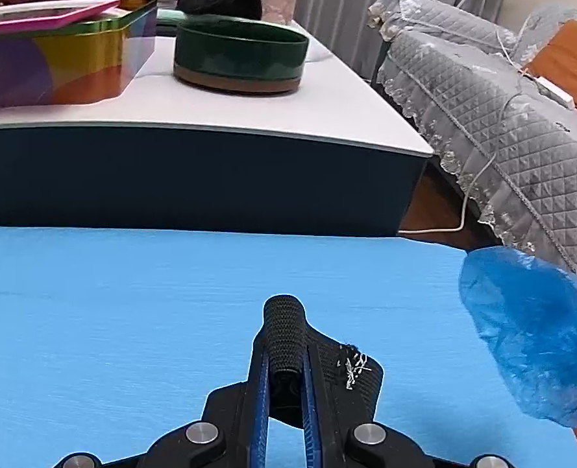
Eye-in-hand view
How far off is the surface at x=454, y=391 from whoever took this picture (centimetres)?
It's roughly 26.2 centimetres from the lens.
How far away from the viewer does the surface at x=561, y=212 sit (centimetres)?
About 70.4 centimetres.
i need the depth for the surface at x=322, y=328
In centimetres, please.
Somewhere near 29.0 centimetres.
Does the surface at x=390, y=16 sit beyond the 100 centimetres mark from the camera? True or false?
True
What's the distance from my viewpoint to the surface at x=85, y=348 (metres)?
It's about 0.235 metres away.
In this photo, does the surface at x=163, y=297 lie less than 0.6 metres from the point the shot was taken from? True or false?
True
